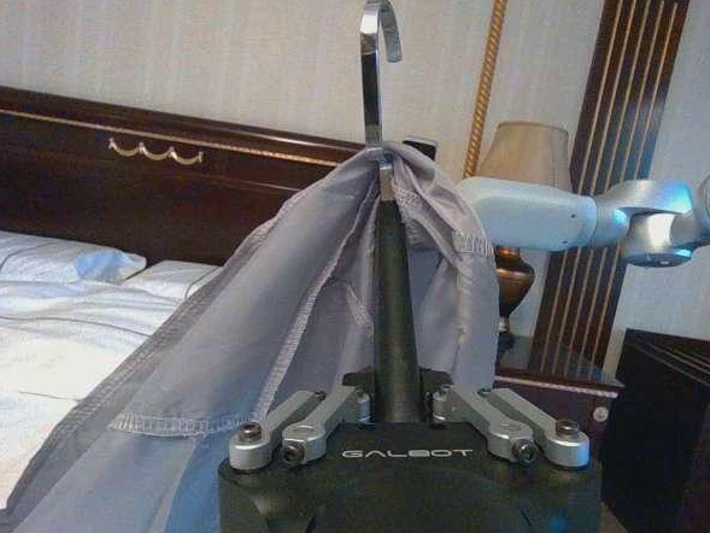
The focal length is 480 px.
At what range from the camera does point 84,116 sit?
173.3 cm

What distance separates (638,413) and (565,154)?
976 mm

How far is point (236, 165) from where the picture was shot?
1.763 meters

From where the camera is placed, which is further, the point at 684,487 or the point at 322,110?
the point at 322,110

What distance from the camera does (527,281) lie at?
1545mm

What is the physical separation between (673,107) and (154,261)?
6.678 ft

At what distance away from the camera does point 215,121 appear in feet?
5.732

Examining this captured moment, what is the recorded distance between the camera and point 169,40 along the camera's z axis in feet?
5.772

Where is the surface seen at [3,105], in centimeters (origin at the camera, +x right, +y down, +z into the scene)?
(-126.2, -57.7, 173.1)

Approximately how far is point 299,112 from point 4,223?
46.38 inches

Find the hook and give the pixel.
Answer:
[375,62]

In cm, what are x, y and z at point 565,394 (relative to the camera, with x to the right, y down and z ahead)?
(60.7, 37.0, 134.2)

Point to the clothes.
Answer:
[281,339]

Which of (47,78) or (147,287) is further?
(47,78)

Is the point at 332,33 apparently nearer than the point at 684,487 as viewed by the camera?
No

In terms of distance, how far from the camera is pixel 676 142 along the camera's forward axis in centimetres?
176.9

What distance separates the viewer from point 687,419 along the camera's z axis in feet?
4.727

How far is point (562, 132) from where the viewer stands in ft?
4.935

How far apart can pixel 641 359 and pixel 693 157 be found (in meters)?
0.801
